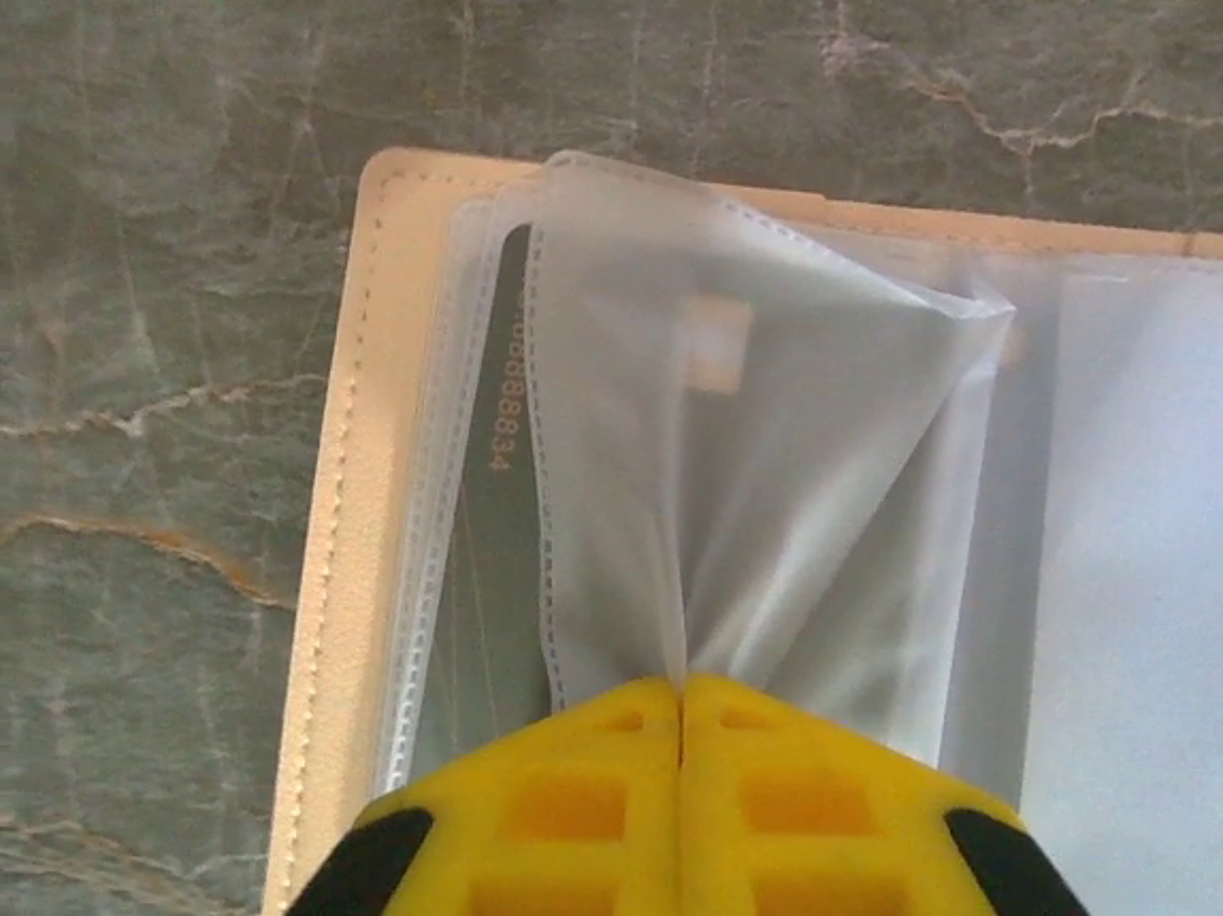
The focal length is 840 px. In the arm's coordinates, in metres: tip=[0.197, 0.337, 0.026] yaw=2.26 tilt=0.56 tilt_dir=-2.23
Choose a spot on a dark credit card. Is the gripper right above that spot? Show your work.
Dark credit card: pixel (491, 542)
Going straight down, the gripper lands at: (700, 696)
Offset right in the picture ≈ -0.027 m
Offset up in the picture ≈ 0.019 m
Picture right, in the arm's axes = (cos(yaw), sin(yaw)) = (cos(2.26), sin(2.26)) = (-0.636, 0.772)
Picture up, in the arm's axes = (-sin(yaw), cos(yaw)) = (-0.772, -0.636)
Move = offset right × picture right + offset up × picture up = -0.027 × (-0.636, 0.772) + 0.019 × (-0.772, -0.636) = (0.003, -0.033) m
Target = tip + move = (0.197, 0.337) + (0.003, -0.033) = (0.200, 0.304) m
Distance to move = √(0.003² + (-0.033)²) = 0.033 m
Lined up (within 0.02 m)? 0.033 ≥ 0.02, so no
